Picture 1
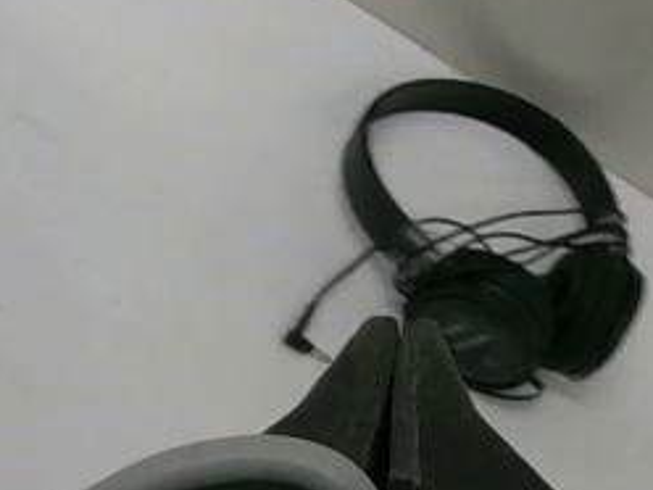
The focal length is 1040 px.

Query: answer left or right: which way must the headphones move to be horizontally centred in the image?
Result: left
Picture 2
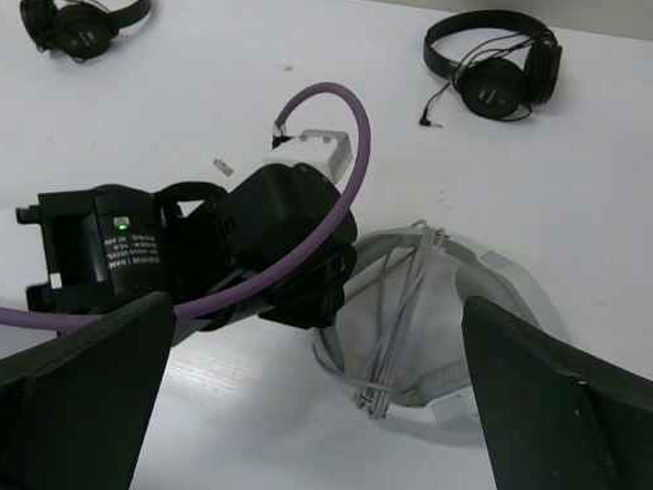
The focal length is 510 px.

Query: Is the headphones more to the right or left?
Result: left
